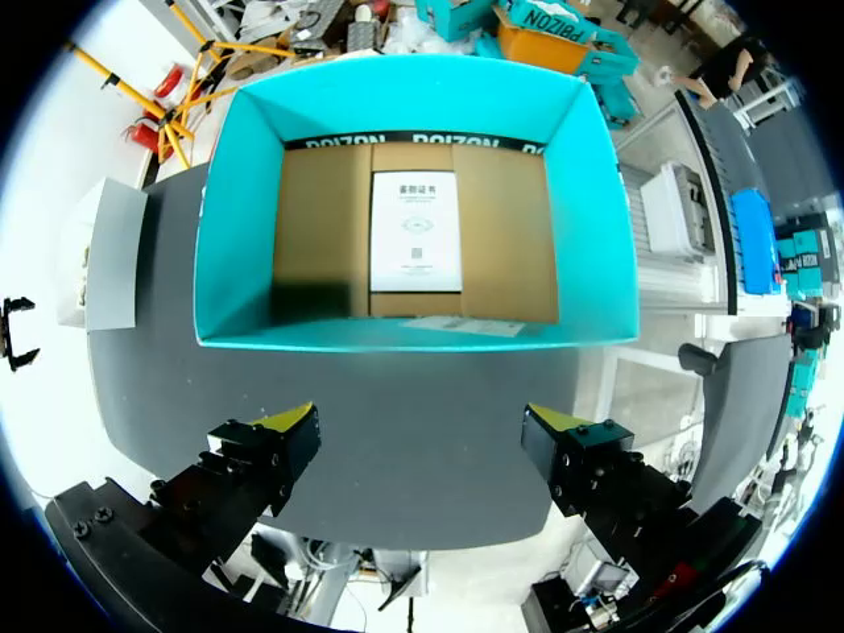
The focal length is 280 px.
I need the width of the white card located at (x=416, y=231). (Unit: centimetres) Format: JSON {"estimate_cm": 11.3}
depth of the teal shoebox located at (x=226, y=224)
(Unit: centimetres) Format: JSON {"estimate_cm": 22.6}
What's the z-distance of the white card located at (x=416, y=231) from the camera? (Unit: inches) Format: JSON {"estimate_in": 13.6}
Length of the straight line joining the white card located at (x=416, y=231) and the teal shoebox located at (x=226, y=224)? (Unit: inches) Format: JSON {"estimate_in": 9.0}
